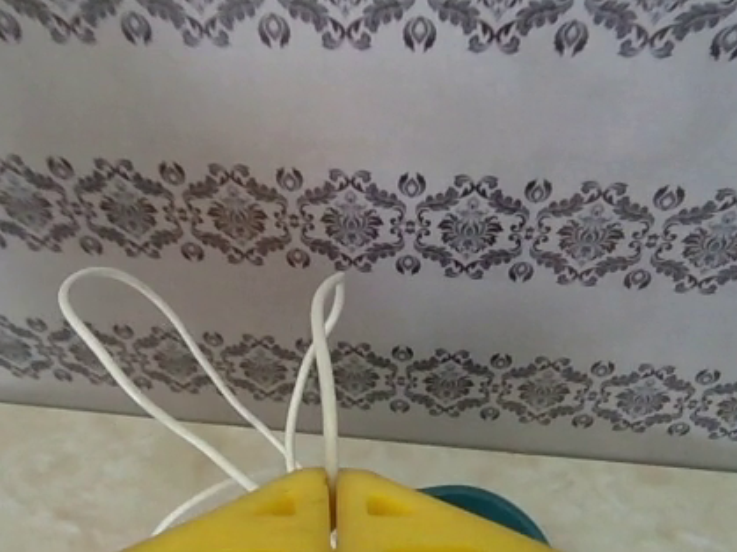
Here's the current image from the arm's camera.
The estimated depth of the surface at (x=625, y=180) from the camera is 32.1 cm.
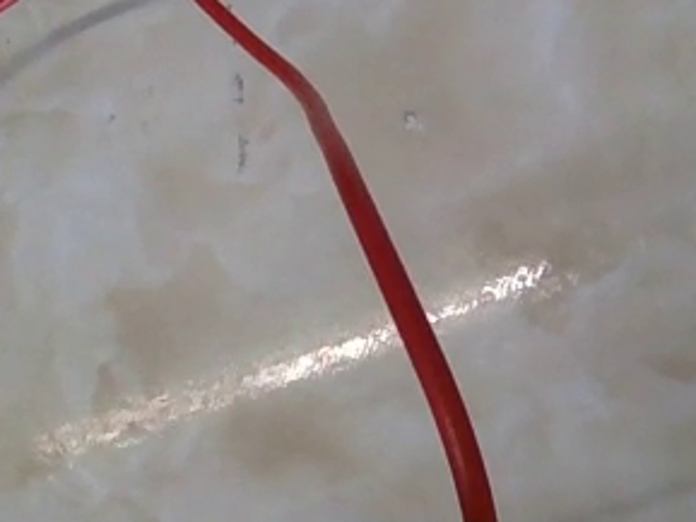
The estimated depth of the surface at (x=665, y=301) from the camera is 19.5 cm.
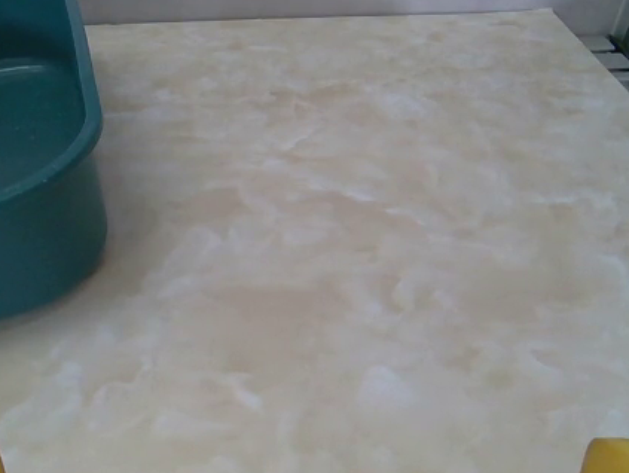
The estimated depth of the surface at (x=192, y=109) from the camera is 34.4 cm.
